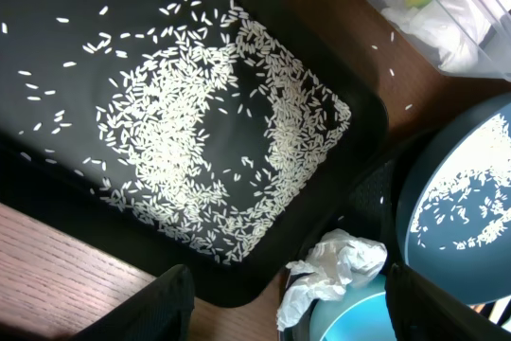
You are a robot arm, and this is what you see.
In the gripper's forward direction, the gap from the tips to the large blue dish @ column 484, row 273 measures 15.7 cm.
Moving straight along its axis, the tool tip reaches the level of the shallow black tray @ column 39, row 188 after 9.9 cm.
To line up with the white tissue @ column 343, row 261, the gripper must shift right.
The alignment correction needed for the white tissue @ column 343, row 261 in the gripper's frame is 4.2 cm to the right and 9.7 cm down.
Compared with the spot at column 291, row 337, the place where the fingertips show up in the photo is higher.
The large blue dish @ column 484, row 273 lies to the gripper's right.
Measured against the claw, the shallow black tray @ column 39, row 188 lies left.
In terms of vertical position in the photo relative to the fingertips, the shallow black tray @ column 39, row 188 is further up.
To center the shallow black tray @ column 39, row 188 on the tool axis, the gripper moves 16.1 cm to the left and 2.3 cm down.
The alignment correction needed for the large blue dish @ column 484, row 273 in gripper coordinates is 19.2 cm to the right and 15.0 cm down.
